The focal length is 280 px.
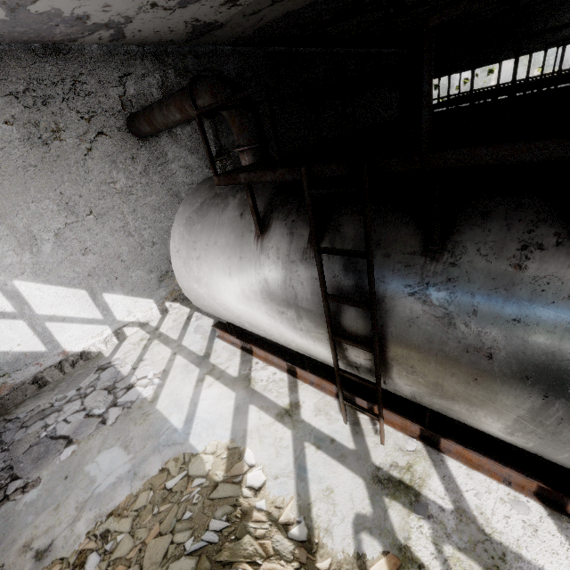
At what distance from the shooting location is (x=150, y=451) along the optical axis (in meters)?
4.95

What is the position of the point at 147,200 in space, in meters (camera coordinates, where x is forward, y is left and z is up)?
(8.16, 3.94, 2.41)

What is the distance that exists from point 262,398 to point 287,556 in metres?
2.45

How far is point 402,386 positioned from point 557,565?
2157mm

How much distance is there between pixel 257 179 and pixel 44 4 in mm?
5288

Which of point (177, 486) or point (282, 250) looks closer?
point (282, 250)

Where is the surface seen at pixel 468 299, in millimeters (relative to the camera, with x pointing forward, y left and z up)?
(2523, -1628, -130)

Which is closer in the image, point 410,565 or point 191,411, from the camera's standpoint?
point 410,565

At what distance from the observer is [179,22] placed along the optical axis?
660 cm

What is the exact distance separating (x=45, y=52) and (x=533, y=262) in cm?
937

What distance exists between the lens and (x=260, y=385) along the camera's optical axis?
574 cm

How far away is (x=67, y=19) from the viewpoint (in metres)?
5.33

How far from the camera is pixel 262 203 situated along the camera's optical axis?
446 centimetres

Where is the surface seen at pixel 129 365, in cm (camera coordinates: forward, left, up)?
(719, 392, -203)

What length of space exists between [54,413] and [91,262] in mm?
3599

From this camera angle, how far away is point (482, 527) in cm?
324

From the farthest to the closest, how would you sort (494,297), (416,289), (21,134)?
(21,134), (416,289), (494,297)

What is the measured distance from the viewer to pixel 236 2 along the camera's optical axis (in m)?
6.27

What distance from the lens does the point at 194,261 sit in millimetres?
5492

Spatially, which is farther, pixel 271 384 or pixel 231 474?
pixel 271 384

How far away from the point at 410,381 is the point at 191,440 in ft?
12.7

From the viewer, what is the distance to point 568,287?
6.91 ft

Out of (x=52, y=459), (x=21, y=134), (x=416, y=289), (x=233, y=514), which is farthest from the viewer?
(x=21, y=134)
